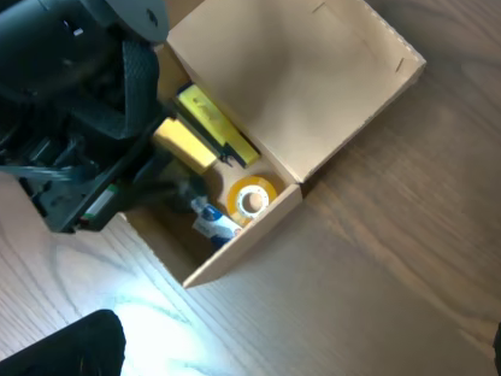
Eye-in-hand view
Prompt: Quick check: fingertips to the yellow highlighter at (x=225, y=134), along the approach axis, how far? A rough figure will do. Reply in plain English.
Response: Only counting the approach direction, the yellow highlighter at (x=225, y=134) is forward of the fingertip plane by 33 centimetres.

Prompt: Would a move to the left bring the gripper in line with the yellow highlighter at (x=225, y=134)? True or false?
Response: true

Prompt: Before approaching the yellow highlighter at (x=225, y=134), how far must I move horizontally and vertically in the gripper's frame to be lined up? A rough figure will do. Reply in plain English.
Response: The in-plane displacement from the gripper axis to the yellow highlighter at (x=225, y=134) amounts to 8 centimetres left and 4 centimetres down.

